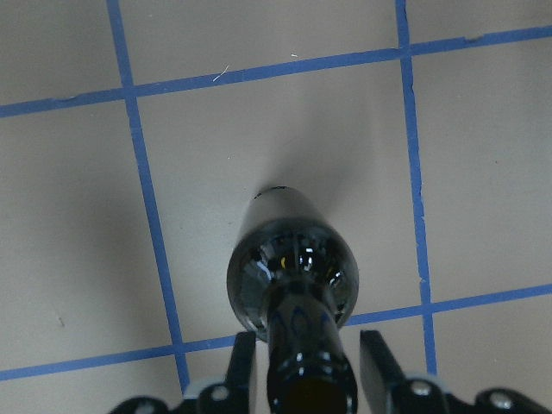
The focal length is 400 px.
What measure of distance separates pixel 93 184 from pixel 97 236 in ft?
0.157

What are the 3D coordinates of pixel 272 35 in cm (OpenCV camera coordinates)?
(-0.8, -14.4, 33.9)

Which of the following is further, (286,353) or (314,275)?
(314,275)

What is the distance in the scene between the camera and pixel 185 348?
14.93 inches

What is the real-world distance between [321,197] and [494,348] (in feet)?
0.763

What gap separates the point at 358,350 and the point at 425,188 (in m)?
0.169

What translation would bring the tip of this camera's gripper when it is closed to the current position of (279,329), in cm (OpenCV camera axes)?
(-1.1, -1.3, -1.0)

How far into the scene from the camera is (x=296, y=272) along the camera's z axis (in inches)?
7.52

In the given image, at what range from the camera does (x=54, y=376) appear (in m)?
0.378

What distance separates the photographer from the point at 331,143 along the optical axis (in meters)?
0.355

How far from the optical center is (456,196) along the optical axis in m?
0.368

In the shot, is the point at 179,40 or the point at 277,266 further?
the point at 179,40

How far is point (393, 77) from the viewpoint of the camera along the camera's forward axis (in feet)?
1.144

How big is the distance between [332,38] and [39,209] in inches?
11.74

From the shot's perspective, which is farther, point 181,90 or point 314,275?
point 181,90

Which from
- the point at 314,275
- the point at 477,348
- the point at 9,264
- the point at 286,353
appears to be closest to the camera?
the point at 286,353

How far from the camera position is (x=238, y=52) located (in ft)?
1.116

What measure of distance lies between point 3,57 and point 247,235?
0.283m

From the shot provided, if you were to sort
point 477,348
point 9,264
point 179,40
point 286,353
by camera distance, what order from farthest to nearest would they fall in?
1. point 477,348
2. point 9,264
3. point 179,40
4. point 286,353

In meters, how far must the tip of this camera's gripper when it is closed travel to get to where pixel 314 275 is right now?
0.041

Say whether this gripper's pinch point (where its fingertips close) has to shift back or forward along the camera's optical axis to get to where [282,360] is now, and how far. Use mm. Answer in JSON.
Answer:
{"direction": "back", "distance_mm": 29}

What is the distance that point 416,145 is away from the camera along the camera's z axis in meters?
0.359

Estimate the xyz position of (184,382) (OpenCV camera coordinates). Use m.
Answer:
(-0.094, 0.172, 0.385)

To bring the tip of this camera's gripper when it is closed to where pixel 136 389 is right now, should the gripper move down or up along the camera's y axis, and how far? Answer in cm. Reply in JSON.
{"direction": "down", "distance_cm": 11.9}

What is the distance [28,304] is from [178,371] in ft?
0.497

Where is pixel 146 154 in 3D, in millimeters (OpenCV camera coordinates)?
(-118, -44, 350)

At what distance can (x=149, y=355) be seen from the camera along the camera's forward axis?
0.379 m
